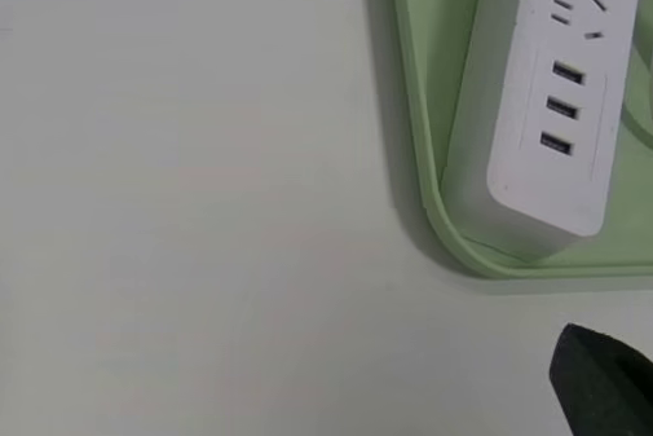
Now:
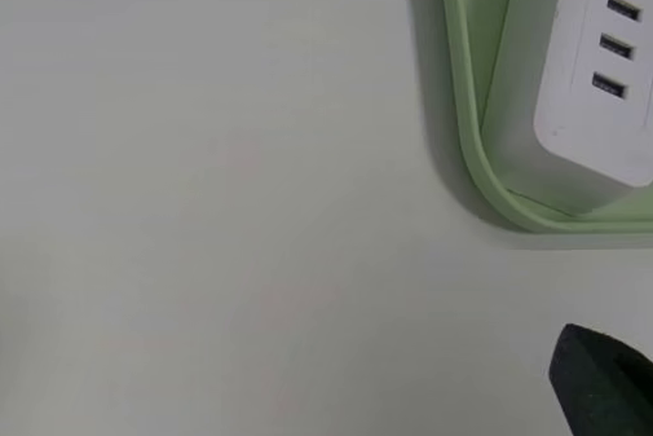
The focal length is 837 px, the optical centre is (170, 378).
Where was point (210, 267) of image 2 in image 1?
[189, 314]
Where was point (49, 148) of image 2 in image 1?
[39, 206]
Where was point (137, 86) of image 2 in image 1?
[120, 149]
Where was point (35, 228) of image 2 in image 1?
[26, 280]
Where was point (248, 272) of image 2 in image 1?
[225, 318]
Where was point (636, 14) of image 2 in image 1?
[580, 78]
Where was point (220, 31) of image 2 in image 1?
[196, 98]
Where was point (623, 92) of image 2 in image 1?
[570, 149]
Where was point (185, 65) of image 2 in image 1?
[164, 129]
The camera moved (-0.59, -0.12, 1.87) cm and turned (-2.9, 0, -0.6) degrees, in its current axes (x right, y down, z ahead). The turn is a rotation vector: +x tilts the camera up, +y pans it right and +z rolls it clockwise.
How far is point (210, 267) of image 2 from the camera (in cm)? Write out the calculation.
Match in image 1: (189, 314)
Lens distortion: small
Without the rotation = (189, 314) rotated by (2.9, 0, 0.6) degrees = (190, 271)
Parallax in x = 190 − 210 = -20 px
Pixels from centre = 190 − 170 = 20 px
Depth = (focal length × move right − pixels from centre × move ahead) / parallax = (837 × (-0.59) − 20 × 1.87) / (-20) = (-493.83 − 37.4) / (-20) = -531.23 / (-20) = 26.6 cm
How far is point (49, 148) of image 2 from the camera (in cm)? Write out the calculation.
Match in image 1: (39, 206)
Lens distortion: small
Without the rotation = (39, 206) rotated by (2.9, 0, 0.6) degrees = (40, 160)
Parallax in y = 160 − 148 = 12 px
Pixels from centre = 160 − 378 = -218 px
Depth = (focal length × move down − pixels from centre × move ahead) / parallax = (837 × (-0.12) − (-218) × 1.87) / 12 = (-100.44 − (-407.66)) / 12 = 307.22 / 12 = 25.6 cm
